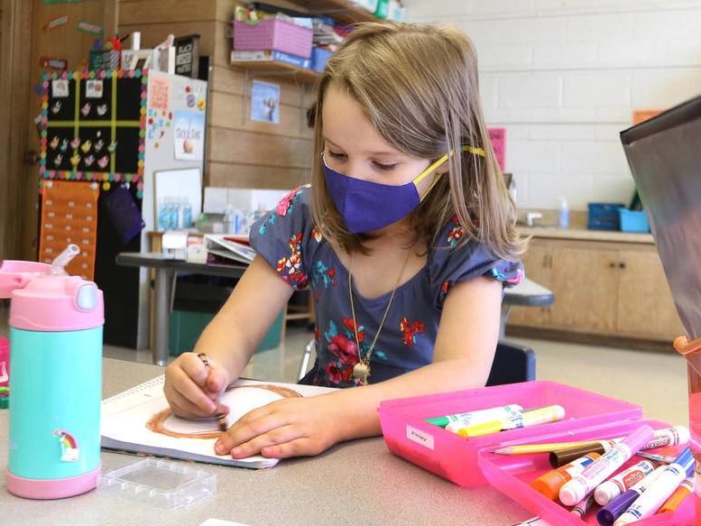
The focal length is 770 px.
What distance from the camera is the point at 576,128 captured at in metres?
5.05

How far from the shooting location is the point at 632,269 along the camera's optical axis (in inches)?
177

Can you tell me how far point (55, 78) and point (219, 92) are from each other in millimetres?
882

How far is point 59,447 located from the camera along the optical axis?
634 millimetres

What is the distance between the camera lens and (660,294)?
14.5 ft

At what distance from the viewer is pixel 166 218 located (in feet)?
13.5

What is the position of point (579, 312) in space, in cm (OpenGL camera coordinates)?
(138, -30, -465)

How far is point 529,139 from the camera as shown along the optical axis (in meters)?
5.19

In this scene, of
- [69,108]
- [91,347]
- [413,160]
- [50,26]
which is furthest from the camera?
[50,26]

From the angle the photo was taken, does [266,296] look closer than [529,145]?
Yes

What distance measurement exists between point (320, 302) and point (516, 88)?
426cm

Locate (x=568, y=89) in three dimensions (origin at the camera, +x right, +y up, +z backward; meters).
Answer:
(1.43, 1.14, -5.07)

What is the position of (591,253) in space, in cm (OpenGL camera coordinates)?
(143, 5, -460)

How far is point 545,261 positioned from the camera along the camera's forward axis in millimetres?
4716

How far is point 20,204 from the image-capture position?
5.08 meters

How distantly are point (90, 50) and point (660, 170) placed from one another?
4.59m

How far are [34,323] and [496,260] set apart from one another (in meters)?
0.70

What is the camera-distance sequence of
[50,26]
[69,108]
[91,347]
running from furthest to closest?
[50,26]
[69,108]
[91,347]

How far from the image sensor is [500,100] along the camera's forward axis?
5.29m

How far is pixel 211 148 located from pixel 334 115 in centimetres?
340

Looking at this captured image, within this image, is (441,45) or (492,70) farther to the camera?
(492,70)

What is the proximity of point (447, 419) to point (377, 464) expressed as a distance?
8 cm
